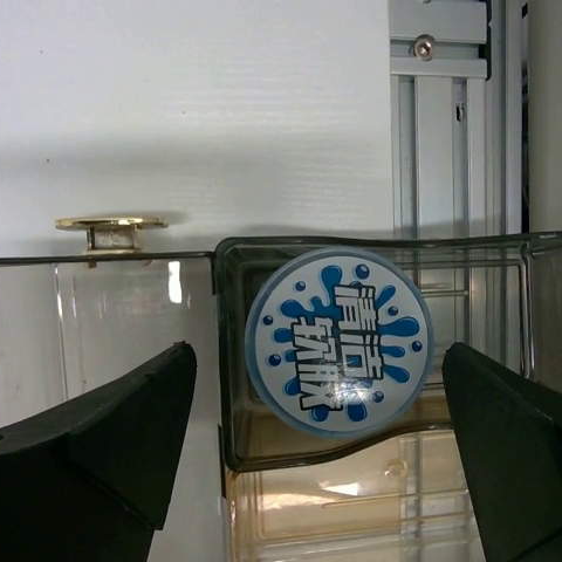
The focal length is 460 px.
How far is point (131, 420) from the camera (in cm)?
9.9
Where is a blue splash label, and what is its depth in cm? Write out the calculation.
Location: (338, 340)
Edges: (338, 248), (338, 436)
Size in the image = 436 - 248 = 188 px
Physical size ≈ 6.2 cm
Distance = focal length * physical size / size in the image = 460 * 6.2 / 188 = 15.2 cm
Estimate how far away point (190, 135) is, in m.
0.212
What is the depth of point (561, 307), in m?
0.217
